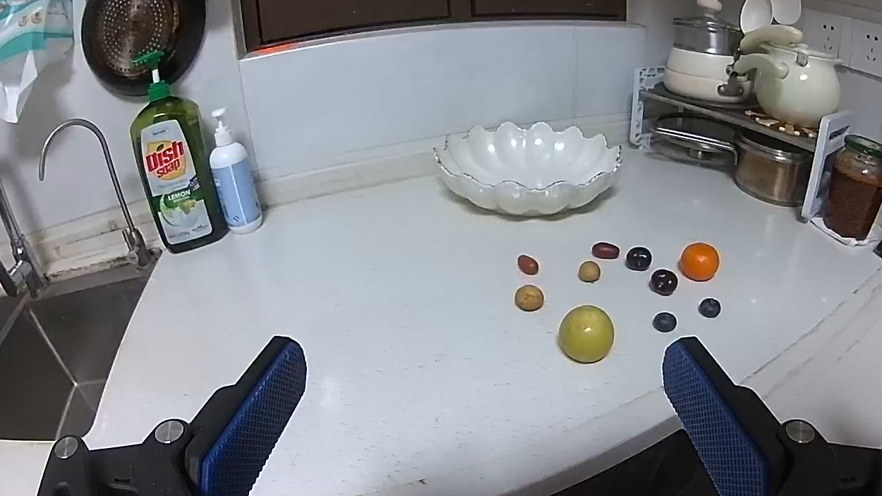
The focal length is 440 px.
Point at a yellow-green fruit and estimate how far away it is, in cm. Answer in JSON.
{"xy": [586, 334], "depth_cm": 33.8}
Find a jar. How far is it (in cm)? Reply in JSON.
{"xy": [856, 189], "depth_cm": 45.1}
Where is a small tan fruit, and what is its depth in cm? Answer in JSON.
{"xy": [530, 298], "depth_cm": 41.0}
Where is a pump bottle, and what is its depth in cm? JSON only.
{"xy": [233, 182], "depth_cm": 54.4}
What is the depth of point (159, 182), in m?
0.481
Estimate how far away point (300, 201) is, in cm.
67.7
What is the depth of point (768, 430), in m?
0.064
